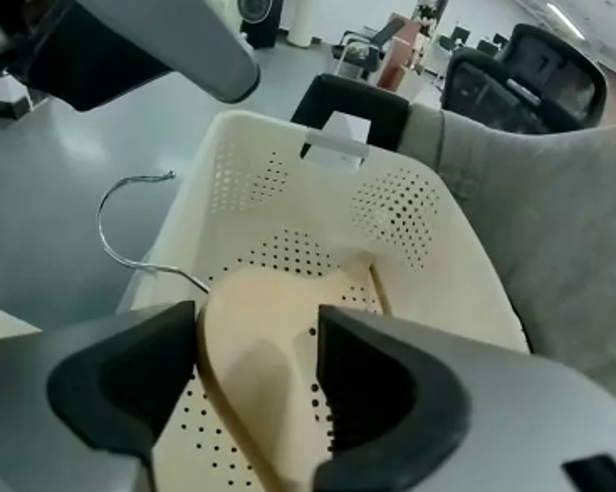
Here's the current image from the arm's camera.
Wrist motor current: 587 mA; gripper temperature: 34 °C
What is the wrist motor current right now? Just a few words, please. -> 587 mA
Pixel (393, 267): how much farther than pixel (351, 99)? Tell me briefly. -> Looks like 8.6cm.
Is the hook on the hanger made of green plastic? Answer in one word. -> No
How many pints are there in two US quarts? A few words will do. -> Four pints
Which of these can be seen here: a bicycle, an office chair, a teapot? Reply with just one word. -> Chair
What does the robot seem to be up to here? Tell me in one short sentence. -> It seems to be picking up or putting down a wooden clothes hanger at a basket.
